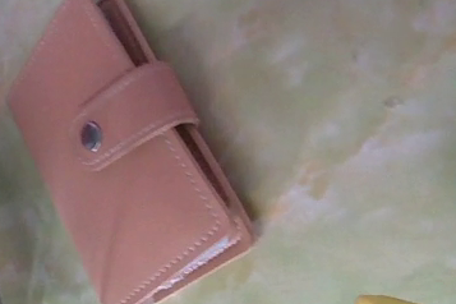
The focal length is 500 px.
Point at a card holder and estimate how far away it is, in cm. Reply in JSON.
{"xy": [150, 208], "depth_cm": 16.1}
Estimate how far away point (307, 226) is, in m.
0.144
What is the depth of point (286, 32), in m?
0.142
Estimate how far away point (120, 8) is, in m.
0.176
